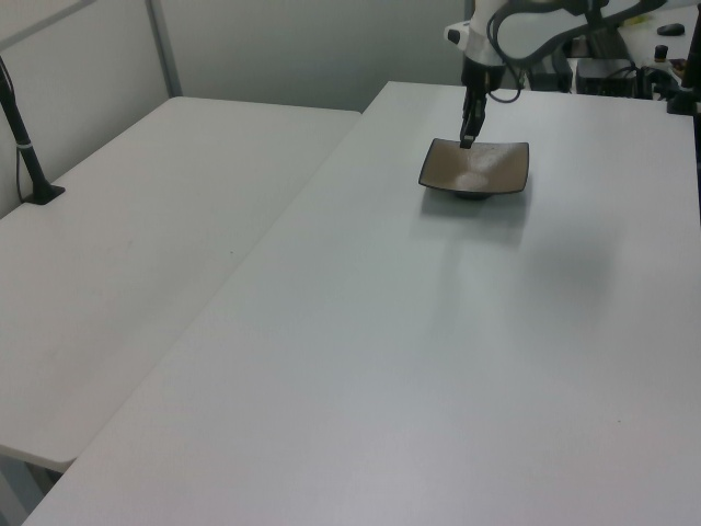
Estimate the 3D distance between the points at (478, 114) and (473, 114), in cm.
0.8
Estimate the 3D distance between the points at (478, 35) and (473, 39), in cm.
1.3
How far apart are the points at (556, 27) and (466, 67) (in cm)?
24.1
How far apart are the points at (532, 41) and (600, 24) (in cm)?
9.7
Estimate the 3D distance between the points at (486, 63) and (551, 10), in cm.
19.6
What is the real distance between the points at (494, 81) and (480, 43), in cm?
8.1
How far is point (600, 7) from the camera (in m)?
0.94
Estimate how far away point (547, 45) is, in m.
1.00
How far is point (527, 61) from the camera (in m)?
1.03
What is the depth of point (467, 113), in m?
1.25
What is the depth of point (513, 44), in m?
1.02
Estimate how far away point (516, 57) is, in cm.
103.0
